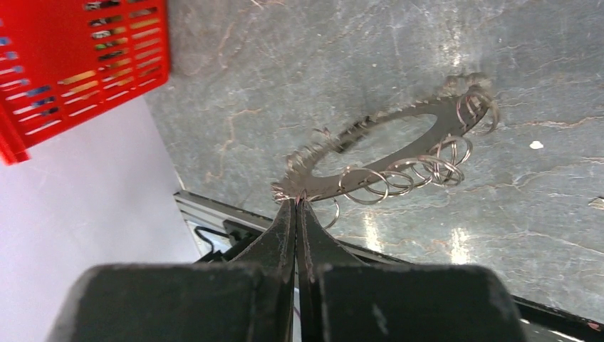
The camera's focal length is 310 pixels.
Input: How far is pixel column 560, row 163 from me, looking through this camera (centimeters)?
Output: I'd estimate 21.1 cm.
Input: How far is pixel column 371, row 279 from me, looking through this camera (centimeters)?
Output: I'd estimate 3.3 cm.
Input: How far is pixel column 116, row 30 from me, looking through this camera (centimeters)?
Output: I'd estimate 37.8 cm.
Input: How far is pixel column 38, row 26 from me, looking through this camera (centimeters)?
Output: I'd estimate 30.9 cm.
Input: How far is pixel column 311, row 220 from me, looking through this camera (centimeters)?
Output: I'd estimate 11.6 cm.
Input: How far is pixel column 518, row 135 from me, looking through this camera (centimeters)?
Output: I'd estimate 21.9 cm.
